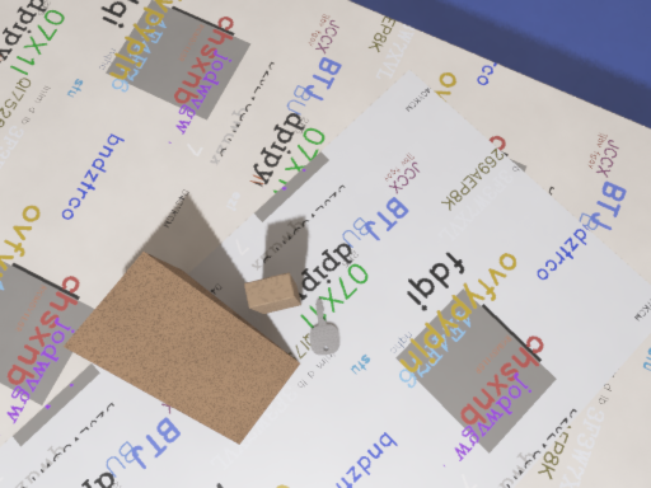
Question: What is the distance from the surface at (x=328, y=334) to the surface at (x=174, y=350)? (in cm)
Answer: 13

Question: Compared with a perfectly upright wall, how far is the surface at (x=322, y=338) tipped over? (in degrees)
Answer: 90

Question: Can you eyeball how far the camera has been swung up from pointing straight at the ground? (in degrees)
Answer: 11

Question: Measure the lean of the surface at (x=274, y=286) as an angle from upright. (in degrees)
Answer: 90

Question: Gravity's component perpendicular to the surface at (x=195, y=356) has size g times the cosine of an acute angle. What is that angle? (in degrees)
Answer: 34

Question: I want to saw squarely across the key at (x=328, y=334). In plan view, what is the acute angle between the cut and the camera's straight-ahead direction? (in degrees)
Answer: 81

